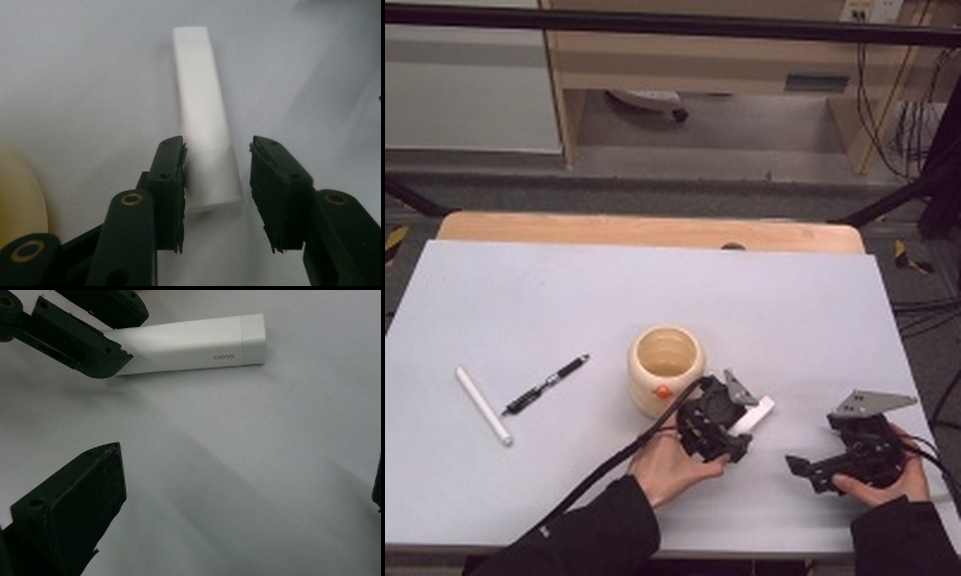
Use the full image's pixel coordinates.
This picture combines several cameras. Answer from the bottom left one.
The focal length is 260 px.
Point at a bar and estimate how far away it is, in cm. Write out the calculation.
Position in the image: (193, 345)
Edges: (184, 321), (188, 368)
Size in pixels = sqrt((188 - 184)^2 + (368 - 321)^2) = 47 px
True size: about 2.4 cm
Depth = focal length * true size / size in pixels = 260 * 2.4 / 47 = 13.3 cm
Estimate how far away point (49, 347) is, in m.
0.109
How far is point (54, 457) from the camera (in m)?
0.131
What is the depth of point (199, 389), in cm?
13.9
